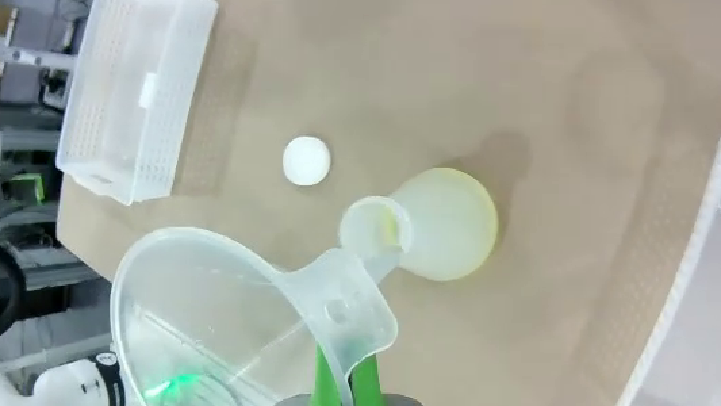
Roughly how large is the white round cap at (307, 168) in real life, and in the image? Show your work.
True size ≈ 5.3 cm
Endpoints: (307, 137), (307, 186)
Apparent size = 186 - 137 = 49 px
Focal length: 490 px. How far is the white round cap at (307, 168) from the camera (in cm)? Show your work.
Depth = focal length × true size / apparent size = 490 × 5.3 / 49 = 53.0 cm
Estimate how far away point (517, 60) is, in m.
0.41
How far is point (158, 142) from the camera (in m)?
0.59
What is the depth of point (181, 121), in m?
0.61
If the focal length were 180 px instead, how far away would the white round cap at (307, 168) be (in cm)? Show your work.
Depth = focal length × true size / apparent size = 180 × 5.3 / 49 = 19.5 cm
